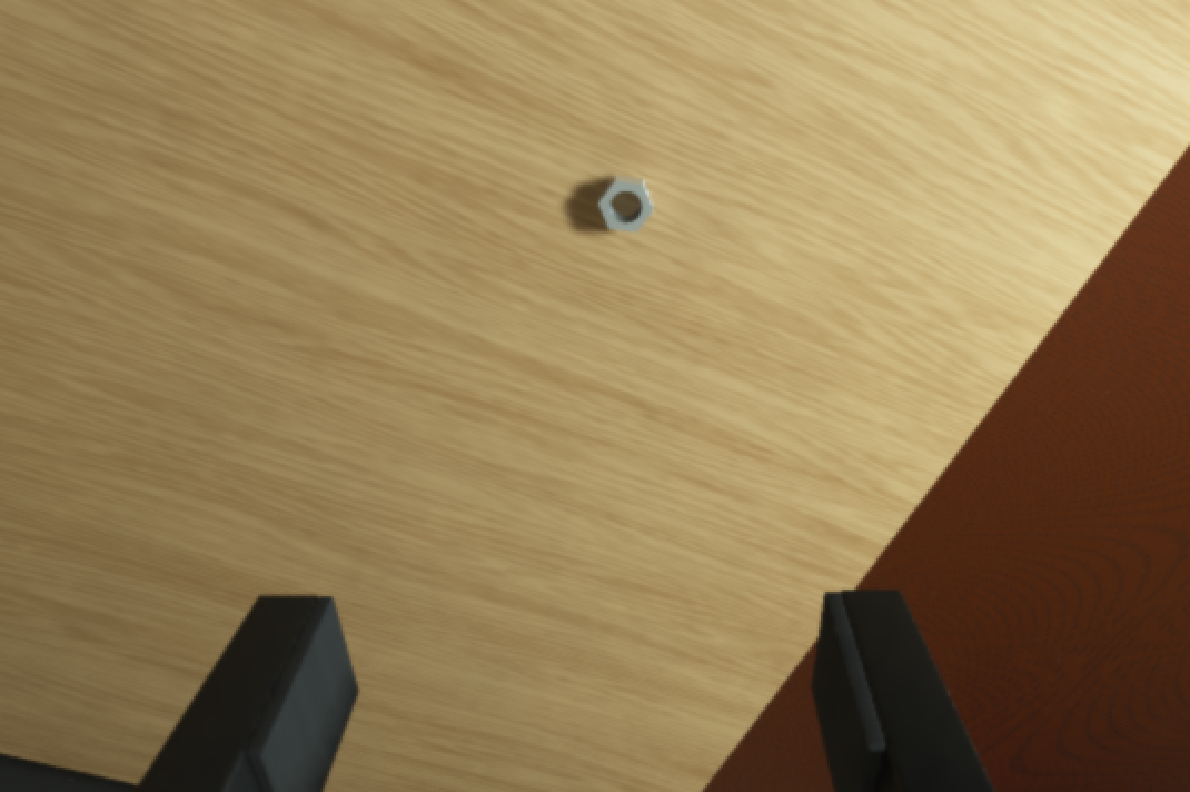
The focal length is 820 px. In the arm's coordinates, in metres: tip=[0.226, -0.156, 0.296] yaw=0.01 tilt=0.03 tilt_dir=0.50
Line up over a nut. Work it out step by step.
Nut: at (619, 219)
Spot straight below the gripper: (600, 206)
Error right in the picture ~ 0.007 m
Error up in the picture ~ -0.006 m
Picture right, in the arm's axes = (cos(yaw), sin(yaw)) = (cos(0.01), sin(0.01)) = (1.000, 0.010)
Picture up, in the arm's axes = (-sin(yaw), cos(yaw)) = (-0.010, 1.000)
Move = error right * picture right + error up * picture up = 0.007 * (1.000, 0.010) + (-0.006) * (-0.010, 1.000) = (0.007, -0.006) m
Target = tip + move = (0.226, -0.156) + (0.007, -0.006) = (0.233, -0.162) m
Length of the move = sqrt(0.007**2 + (-0.006)**2) = 0.009 m
Lined up before the move (within 0.02 m)? 0.009 < 0.02, so yes
